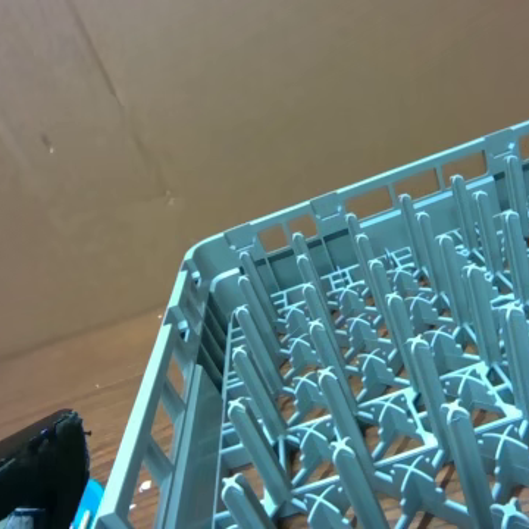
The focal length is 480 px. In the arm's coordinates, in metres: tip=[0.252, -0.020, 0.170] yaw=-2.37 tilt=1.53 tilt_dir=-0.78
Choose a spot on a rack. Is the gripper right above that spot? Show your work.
Rack: at (463, 366)
Where the gripper would land: below the picture
Offset right in the picture ≈ 0.054 m
Offset up in the picture ≈ 0.211 m
Picture right, in the arm's axes = (cos(yaw), sin(yaw)) = (cos(-2.37), sin(-2.37)) = (-0.717, -0.697)
Picture up, in the arm's axes = (-sin(yaw), cos(yaw)) = (0.697, -0.717)
Move = offset right × picture right + offset up × picture up = 0.054 × (-0.717, -0.697) + 0.211 × (0.697, -0.717) = (0.108, -0.189) m
Goal = tip + move = (0.252, -0.020) + (0.108, -0.189) = (0.360, -0.209) m
Length of the move = √(0.108² + (-0.189)²) = 0.218 m
Lined up (within 0.02 m)? 0.218 ≥ 0.02, so no
